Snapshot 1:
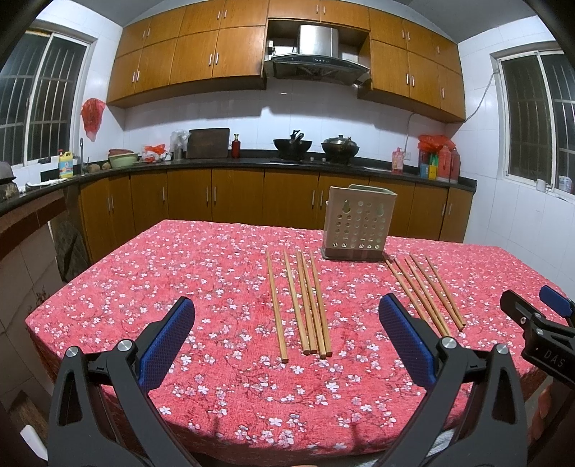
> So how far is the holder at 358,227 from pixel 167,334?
About 38.8 cm apart.
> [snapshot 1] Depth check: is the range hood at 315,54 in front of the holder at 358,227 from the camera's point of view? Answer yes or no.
no
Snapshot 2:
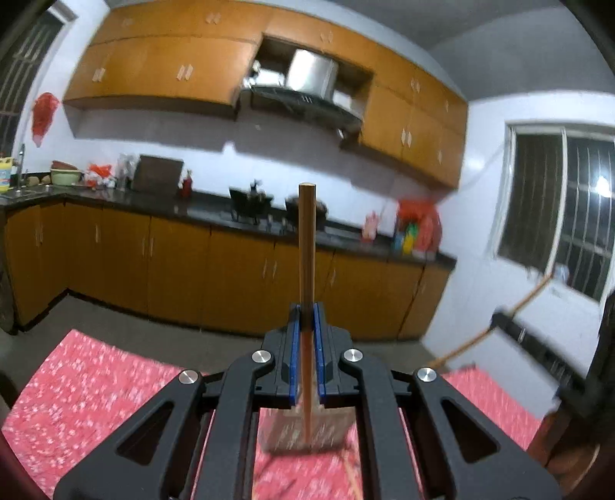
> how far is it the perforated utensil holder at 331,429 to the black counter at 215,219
About 123.7 cm apart.
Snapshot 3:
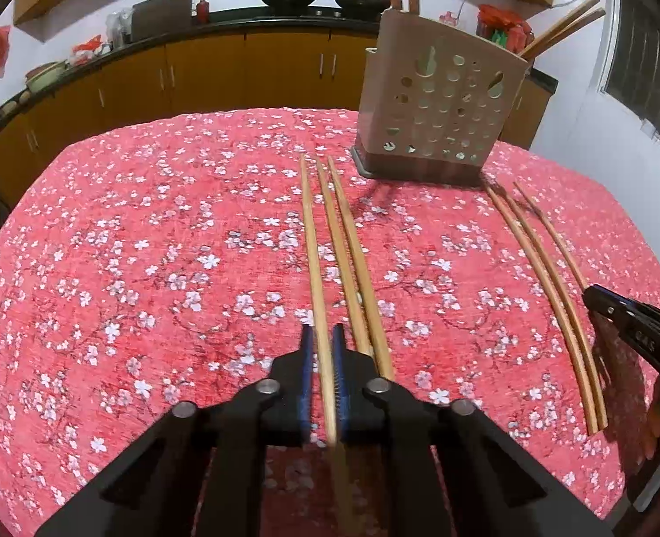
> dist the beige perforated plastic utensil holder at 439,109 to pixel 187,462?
Around 24.6 cm.
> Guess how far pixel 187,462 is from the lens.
Somewhere near 4.5 cm.
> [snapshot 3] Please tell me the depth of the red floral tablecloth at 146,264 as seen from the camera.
About 14.5 cm.
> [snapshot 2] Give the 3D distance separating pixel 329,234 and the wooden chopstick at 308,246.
Around 166.6 cm.
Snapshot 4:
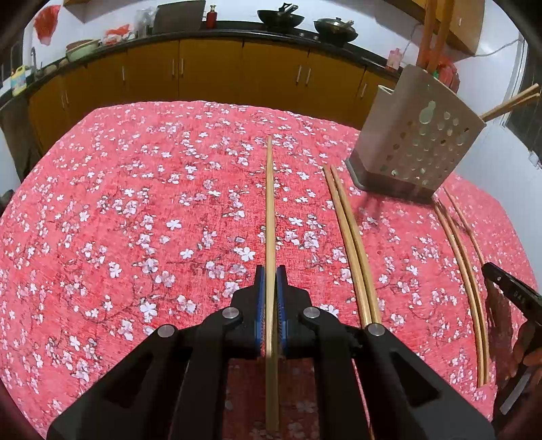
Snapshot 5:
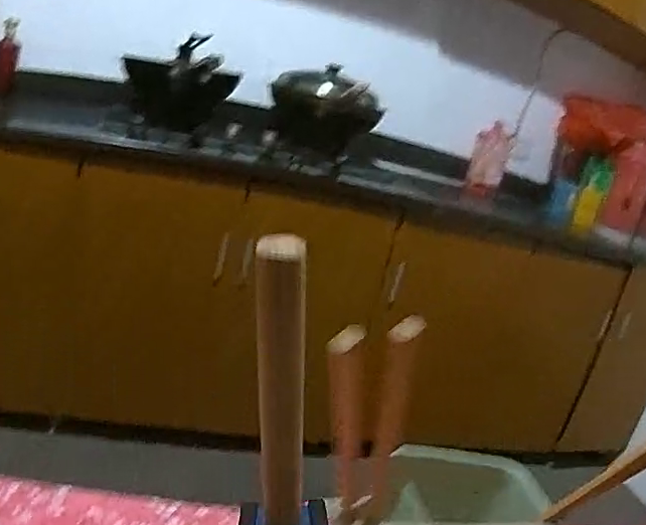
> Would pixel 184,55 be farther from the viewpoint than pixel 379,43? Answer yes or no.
no
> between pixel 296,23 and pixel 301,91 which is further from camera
That's pixel 296,23.
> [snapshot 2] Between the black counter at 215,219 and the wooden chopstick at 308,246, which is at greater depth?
The farther one is the black counter.
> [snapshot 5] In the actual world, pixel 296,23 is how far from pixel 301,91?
Somewhere around 39.0 cm.
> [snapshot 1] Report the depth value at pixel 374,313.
27.8 cm from the camera.
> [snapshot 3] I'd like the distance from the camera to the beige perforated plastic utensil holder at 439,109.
Estimated at 17.7 cm.
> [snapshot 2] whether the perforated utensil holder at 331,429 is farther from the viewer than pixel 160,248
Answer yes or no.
no
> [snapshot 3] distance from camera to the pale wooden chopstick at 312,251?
Looks like 16.5 cm.
